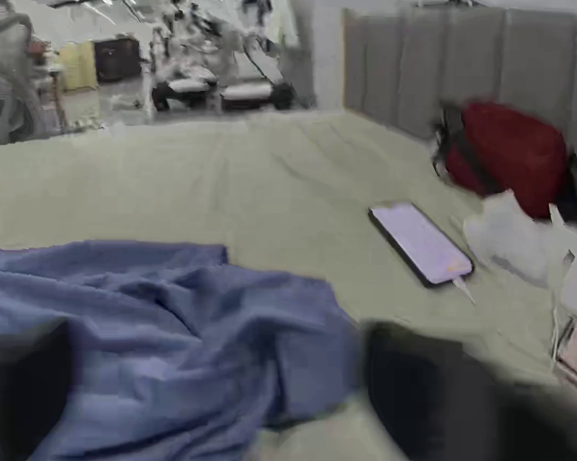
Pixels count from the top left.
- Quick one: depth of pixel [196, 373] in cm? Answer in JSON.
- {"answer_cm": 19.1}
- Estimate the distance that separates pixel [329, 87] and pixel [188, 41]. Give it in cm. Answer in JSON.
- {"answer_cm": 168.2}
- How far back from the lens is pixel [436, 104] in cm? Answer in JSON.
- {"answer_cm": 65.5}
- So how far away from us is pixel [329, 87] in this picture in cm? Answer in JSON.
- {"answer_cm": 285.2}
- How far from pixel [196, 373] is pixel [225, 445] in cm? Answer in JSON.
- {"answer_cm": 5.4}
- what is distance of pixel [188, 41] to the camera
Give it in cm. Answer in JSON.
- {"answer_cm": 285.4}
